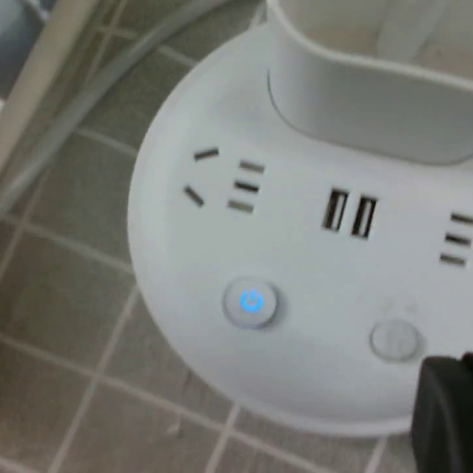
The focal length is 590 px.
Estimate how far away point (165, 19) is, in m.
0.213
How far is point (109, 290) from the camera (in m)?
0.206
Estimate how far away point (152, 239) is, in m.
0.180
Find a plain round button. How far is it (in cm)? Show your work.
Position in the image: (395, 339)
Endpoints: (371, 332), (420, 349)
Apparent span = √((420 - 371)² + (349 - 332)²) = 52 px
Physical span ≈ 1.4 cm
Depth = focal length · physical span / apparent span = 590 · 1.4 / 52 = 15.9 cm
